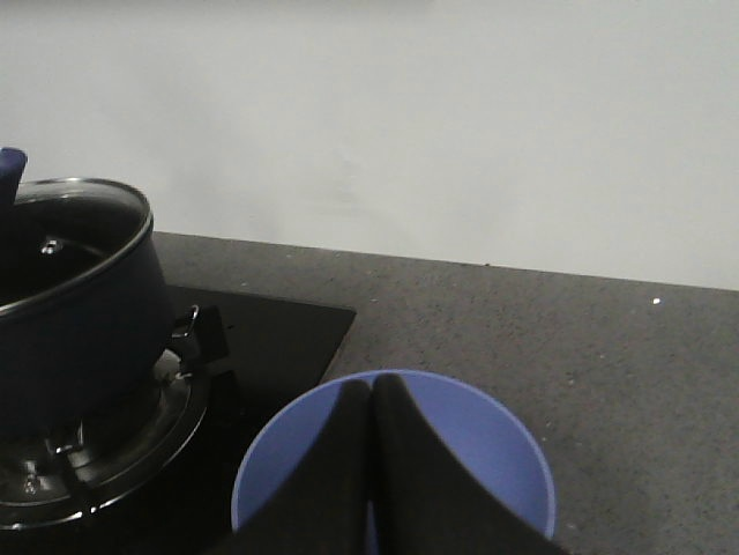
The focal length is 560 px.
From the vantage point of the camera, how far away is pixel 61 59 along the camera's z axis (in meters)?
0.568

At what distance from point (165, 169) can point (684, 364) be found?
51.6 centimetres

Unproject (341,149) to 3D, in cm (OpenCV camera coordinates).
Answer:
(-3.1, -10.9, 53.1)

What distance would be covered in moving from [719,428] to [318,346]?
0.288m

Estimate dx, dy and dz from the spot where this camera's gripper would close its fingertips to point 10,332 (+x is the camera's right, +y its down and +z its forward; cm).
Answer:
(-17.6, 0.0, 15.8)

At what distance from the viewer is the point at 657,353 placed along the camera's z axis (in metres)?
0.433

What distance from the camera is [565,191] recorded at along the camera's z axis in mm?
490

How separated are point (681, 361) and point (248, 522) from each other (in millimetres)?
434

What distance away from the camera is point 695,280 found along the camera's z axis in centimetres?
49.9

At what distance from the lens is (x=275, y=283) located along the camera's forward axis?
549 mm

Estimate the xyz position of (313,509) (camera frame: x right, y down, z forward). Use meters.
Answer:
(-0.007, 0.030, 0.069)

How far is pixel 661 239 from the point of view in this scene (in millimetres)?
488

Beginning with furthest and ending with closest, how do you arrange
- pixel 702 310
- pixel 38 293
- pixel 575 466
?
pixel 702 310
pixel 575 466
pixel 38 293

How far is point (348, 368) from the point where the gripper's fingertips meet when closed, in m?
0.330

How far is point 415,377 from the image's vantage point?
33.1 cm

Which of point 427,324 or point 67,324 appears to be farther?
point 427,324

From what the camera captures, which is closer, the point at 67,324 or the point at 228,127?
the point at 67,324

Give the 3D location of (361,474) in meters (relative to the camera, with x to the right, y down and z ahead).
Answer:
(-0.002, 0.029, 0.078)

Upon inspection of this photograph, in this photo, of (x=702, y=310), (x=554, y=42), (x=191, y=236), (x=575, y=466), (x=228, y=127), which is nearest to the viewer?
(x=575, y=466)

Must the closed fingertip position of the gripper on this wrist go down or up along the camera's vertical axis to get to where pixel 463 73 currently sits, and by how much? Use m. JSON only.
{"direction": "up", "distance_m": 0.189}

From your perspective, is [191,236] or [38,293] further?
[191,236]

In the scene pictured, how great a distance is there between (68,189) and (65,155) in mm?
288

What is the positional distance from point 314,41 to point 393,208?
16.6 centimetres

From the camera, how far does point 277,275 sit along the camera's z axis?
0.561 meters

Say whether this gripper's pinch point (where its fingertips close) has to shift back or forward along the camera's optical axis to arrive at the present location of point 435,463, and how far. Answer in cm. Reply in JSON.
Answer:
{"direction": "back", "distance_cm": 3.7}

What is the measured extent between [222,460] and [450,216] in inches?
11.62

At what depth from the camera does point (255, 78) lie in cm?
51.8
